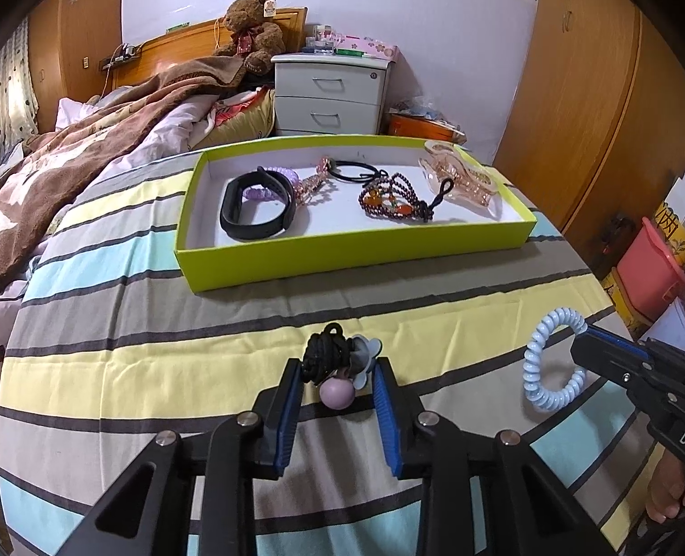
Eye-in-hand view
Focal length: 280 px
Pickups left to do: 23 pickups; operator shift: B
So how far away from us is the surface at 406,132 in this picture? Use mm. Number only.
1079
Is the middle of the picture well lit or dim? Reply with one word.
Lit
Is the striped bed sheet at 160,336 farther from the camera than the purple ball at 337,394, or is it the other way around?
striped bed sheet
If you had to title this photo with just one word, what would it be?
Accessories
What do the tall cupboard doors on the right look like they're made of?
They look like they're made of wood.
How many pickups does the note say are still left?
The note says 23 pickups are left to do.
